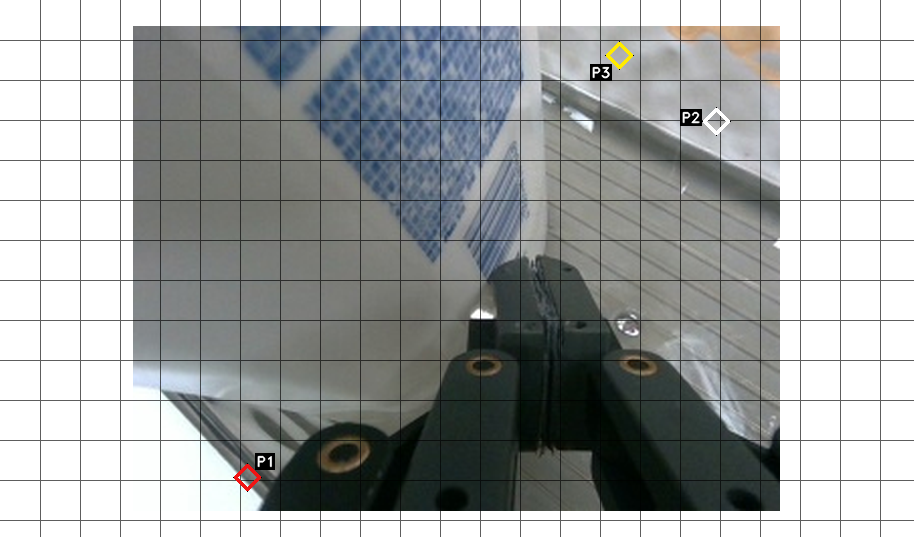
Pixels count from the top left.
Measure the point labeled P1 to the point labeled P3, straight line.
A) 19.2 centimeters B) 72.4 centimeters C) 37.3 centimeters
A
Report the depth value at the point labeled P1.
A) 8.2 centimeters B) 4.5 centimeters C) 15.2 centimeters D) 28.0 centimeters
C
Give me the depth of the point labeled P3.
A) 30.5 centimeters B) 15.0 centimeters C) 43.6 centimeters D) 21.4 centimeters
B
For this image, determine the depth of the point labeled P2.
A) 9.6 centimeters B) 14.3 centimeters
B
